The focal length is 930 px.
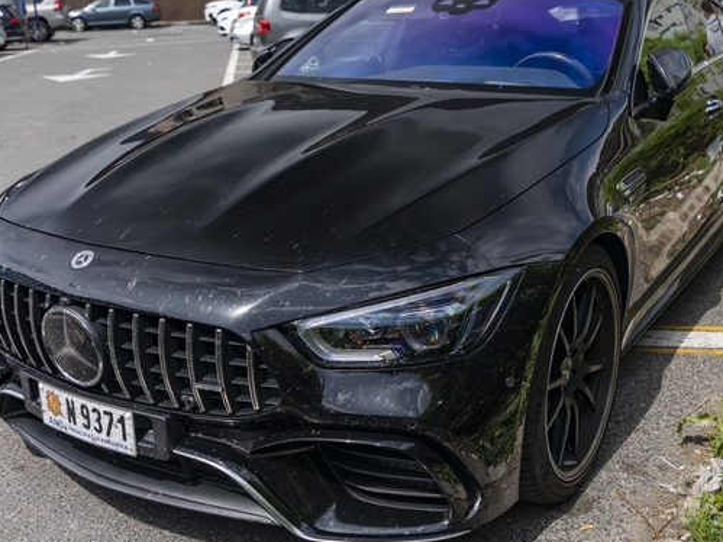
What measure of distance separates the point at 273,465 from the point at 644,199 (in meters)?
1.66

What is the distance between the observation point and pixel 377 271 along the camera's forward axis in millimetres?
2385

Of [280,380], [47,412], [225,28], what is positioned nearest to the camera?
[280,380]

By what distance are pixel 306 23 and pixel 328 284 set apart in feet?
46.2

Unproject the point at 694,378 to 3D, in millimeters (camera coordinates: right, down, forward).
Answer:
(1355, 439, 3771)

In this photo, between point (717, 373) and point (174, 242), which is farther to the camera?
point (717, 373)

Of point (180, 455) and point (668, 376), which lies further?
point (668, 376)

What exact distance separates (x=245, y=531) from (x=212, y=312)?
2.73ft

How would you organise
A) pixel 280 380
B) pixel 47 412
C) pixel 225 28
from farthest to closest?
pixel 225 28, pixel 47 412, pixel 280 380

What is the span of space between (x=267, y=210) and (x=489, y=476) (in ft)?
3.20

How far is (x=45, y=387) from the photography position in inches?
108

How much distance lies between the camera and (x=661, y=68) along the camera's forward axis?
11.2 feet

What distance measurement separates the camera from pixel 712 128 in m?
4.07

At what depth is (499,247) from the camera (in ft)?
8.19

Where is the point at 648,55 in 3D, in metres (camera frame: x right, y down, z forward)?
(1.08, -0.81, 3.49)

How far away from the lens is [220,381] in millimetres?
2381

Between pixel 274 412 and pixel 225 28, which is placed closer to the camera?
pixel 274 412

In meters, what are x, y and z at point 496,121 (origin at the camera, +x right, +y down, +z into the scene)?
(0.46, -0.52, 3.19)

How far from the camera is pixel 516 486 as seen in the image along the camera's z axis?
2559 millimetres

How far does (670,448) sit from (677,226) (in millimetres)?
915

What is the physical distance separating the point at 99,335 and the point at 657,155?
6.84 ft

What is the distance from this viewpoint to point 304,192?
2.79 m

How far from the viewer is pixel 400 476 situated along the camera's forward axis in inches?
94.8
